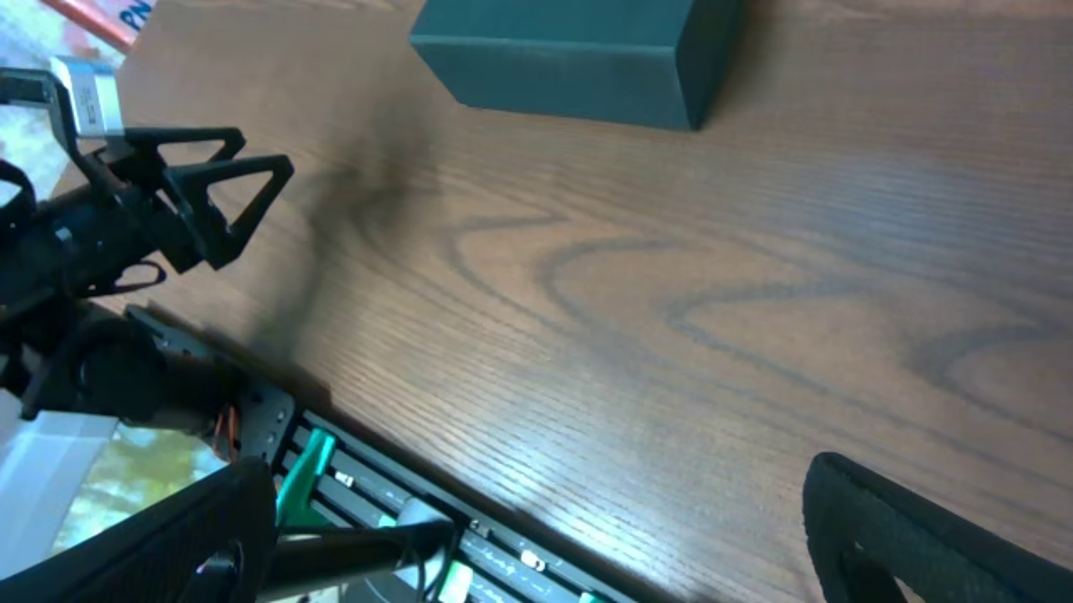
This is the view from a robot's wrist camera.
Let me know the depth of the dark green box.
The dark green box sits about 31.6 centimetres away.

